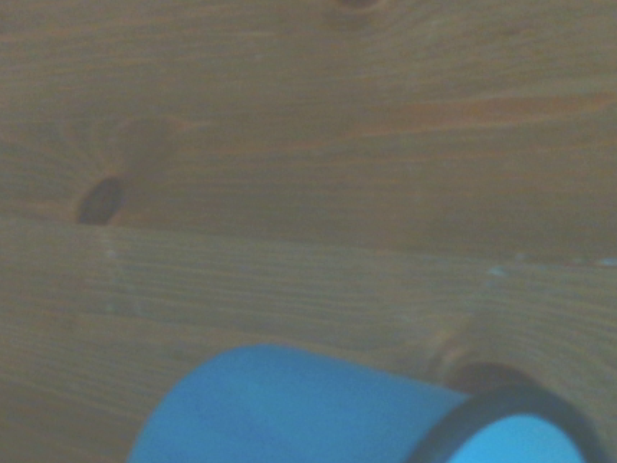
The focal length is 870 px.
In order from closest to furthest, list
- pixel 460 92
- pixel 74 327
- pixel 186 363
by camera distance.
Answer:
pixel 460 92 < pixel 186 363 < pixel 74 327

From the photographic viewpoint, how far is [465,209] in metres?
0.250

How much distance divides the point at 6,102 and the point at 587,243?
32.5 cm

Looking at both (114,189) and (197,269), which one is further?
(114,189)

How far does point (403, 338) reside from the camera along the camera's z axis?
0.832 ft

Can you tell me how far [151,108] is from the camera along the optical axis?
36.3 cm

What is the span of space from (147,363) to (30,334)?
8.4 cm

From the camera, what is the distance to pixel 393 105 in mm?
277

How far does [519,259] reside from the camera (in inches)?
9.26

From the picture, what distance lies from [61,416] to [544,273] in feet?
0.707

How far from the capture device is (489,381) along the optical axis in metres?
0.232

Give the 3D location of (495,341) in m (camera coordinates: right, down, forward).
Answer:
(0.050, 0.029, 0.234)

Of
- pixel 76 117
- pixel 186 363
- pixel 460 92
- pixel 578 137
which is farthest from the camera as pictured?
pixel 76 117

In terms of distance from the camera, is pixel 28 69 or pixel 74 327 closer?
pixel 74 327

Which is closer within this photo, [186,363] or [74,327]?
[186,363]

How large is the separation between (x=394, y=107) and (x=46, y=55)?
0.225 m

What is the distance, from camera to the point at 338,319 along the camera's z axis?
0.271 metres

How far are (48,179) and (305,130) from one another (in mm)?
159

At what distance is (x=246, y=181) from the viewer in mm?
314

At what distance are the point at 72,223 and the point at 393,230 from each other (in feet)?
0.572

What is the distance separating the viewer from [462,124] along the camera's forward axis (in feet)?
0.847

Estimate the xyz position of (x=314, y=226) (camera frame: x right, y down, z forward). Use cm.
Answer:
(0.2, -0.2, 28.7)

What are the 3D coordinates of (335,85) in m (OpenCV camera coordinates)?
(0.009, -0.049, 0.296)
